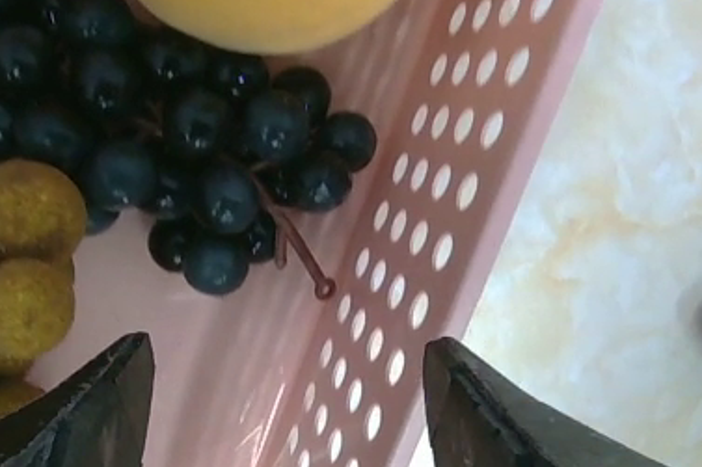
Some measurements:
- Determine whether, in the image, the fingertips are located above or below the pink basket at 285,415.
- above
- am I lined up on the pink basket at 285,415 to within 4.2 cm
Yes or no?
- no
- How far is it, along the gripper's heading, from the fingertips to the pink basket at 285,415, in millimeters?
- roughly 33 mm
